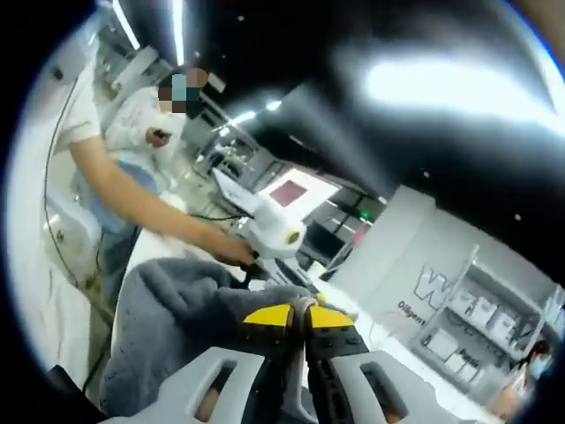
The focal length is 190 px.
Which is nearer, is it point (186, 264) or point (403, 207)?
point (186, 264)

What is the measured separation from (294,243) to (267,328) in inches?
7.72

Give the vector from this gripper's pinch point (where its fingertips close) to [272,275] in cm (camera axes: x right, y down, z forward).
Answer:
(-3.7, 1.6, 10.9)

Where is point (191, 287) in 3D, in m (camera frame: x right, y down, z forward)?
(-0.135, 0.090, 0.213)

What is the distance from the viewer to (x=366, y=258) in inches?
103.44

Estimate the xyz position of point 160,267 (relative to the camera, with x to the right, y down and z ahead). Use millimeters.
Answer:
(-180, 64, 204)

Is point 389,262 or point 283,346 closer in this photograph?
point 283,346

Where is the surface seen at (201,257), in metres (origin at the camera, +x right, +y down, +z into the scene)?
(-0.180, 0.074, 0.336)

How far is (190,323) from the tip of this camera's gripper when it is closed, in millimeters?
155

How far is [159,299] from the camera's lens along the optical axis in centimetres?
16.9

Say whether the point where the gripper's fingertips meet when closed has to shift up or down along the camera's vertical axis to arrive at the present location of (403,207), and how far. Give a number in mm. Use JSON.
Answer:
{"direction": "up", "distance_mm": 266}

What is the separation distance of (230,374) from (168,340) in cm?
15.9

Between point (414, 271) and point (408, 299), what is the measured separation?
16.25 inches

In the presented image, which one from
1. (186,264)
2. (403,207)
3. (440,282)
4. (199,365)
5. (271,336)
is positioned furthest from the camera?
(403,207)

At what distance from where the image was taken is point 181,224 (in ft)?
0.891

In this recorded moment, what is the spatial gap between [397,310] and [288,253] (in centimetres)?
262.6

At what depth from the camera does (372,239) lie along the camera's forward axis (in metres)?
2.705

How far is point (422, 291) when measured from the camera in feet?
6.583

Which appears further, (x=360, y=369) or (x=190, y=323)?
(x=190, y=323)

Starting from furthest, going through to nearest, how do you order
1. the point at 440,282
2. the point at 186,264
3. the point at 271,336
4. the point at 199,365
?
the point at 440,282, the point at 186,264, the point at 271,336, the point at 199,365

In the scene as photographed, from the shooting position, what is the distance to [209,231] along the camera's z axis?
11.24 inches

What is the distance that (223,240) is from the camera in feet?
0.929

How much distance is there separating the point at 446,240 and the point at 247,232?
2.934m

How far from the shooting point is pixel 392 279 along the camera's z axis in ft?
7.612

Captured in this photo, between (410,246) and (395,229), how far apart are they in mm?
361

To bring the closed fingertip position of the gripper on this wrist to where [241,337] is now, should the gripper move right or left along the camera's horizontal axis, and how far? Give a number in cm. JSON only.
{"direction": "left", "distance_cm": 3.4}

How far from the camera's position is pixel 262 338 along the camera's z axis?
70 mm
